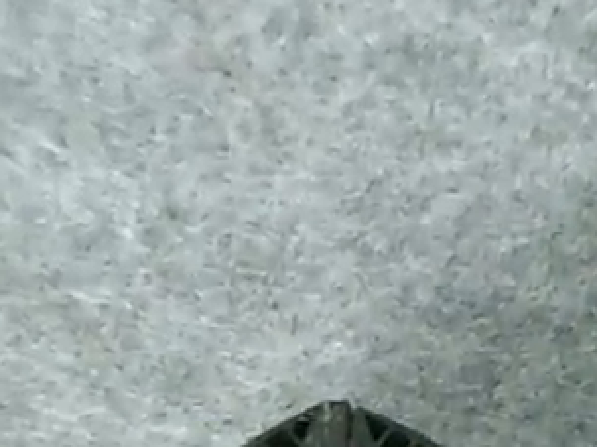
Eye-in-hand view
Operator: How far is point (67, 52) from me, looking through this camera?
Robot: 12.9 centimetres.
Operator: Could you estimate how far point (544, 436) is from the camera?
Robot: Close to 13.0 centimetres.
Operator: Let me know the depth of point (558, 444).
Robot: Roughly 13.0 centimetres from the viewpoint.
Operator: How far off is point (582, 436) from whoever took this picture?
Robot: About 12.9 centimetres from the camera.
